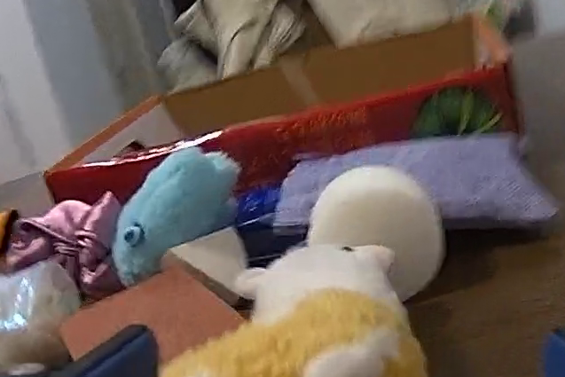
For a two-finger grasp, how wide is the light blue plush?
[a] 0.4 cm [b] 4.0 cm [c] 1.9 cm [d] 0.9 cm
[b]
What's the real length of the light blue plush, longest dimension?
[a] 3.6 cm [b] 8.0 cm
[b]
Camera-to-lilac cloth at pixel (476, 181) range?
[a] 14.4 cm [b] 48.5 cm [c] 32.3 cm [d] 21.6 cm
[c]
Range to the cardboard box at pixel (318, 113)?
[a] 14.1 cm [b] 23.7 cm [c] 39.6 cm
[c]
